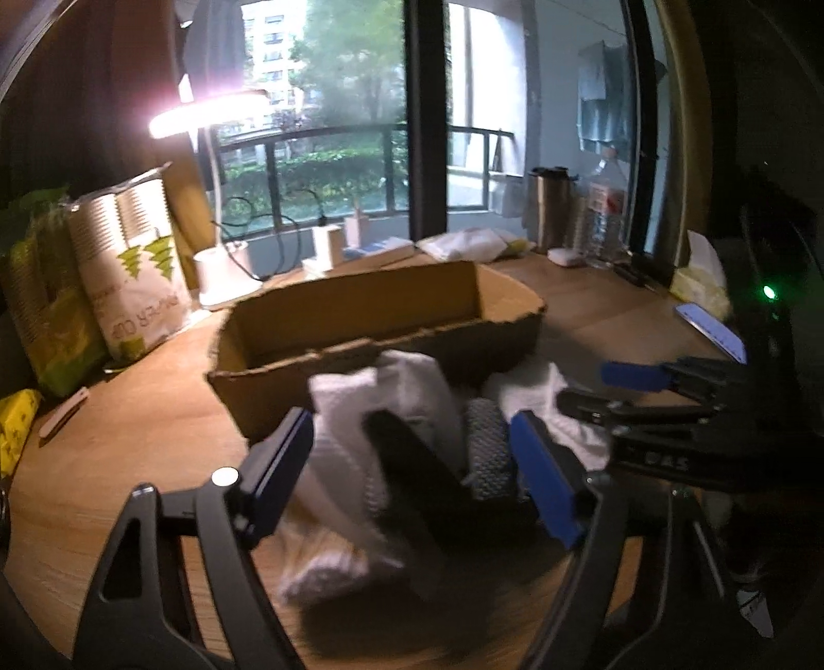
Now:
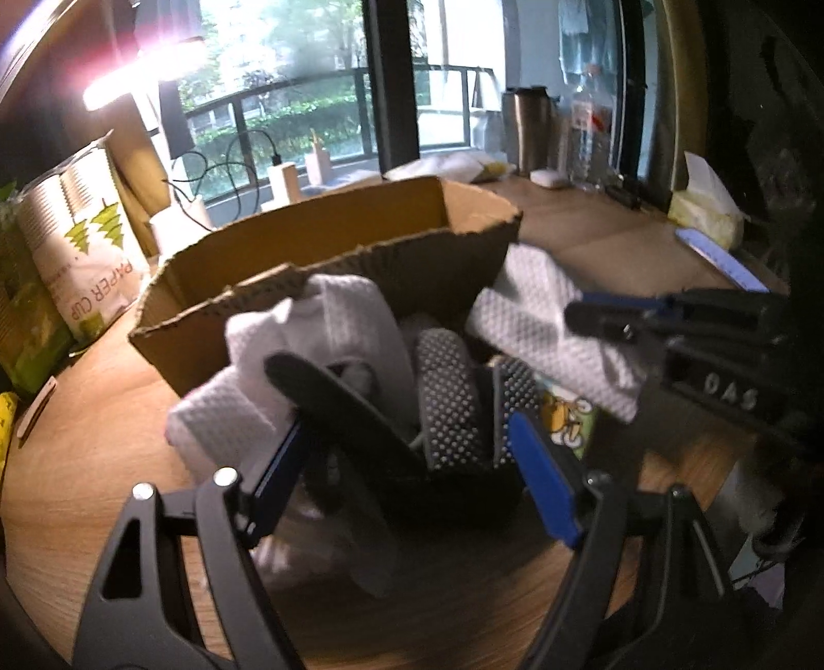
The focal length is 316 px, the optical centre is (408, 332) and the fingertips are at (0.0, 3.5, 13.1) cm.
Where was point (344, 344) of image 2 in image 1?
[413, 406]
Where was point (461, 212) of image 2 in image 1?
[492, 295]
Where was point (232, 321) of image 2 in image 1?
[317, 379]
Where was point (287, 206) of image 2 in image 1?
[343, 274]
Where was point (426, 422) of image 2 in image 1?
[474, 467]
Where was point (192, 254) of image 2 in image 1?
[253, 305]
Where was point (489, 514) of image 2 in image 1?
[514, 537]
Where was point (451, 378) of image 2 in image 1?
[493, 436]
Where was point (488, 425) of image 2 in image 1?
[517, 471]
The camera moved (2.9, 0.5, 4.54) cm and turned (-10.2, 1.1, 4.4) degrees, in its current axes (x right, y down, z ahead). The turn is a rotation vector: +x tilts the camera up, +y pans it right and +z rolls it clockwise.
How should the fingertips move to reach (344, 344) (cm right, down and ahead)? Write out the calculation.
Same point in image 1: (413, 406)
Lens distortion: small
Without the rotation = (413, 406) rotated by (10.2, -1.1, -4.4) degrees = (410, 348)
Shift in x = 410 − 344 = 66 px
Pixels from centre = 410 − 408 = 2 px
Depth = (focal length × move right − pixels from centre × move ahead) ÷ shift = (316 × 2.9 − 2 × 4.54) ÷ 66 = (916.4 − 9.08) ÷ 66 = 907.32 ÷ 66 = 13.7 cm
Right of the camera = (x − centre x) × depth ÷ focal length = (344 − 408) × 13.7 ÷ 316 = -2.8 cm
Down from the camera = (y − centre y) × depth ÷ focal length = (344 − 332) × 13.7 ÷ 316 = 0.5 cm
Offset = (right, down, depth) − fingertips = (-2.8, 0.5, 13.7) − (0.0, 3.5, 13.1) = (-2.8, -3.0, 0.6) cm
Would closing now pinch that exact spot? no
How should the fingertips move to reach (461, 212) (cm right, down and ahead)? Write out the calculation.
Same point in image 1: (492, 295)
Lens distortion: small
Without the rotation = (492, 295) rotated by (10.2, -1.1, -4.4) degrees = (483, 230)
Shift in x = 483 − 461 = 22 px
Pixels from centre = 483 − 408 = 75 px
Depth = (focal length × move right − pixels from centre × move ahead) ÷ shift = (316 × 2.9 − 75 × 4.54) ÷ 22 = (916.4 − 340.5) ÷ 22 = 575.9 ÷ 22 = 26.2 cm
Right of the camera ≈ 4.6 cm
Down from the camera ≈ -10.6 cm
Offset = (right, down, depth) − fingertips = (4.6, -10.6, 26.2) − (0.0, 3.5, 13.1) = (4.6, -14.1, 13.1) cm
Would closing now pinch that exact spot? no
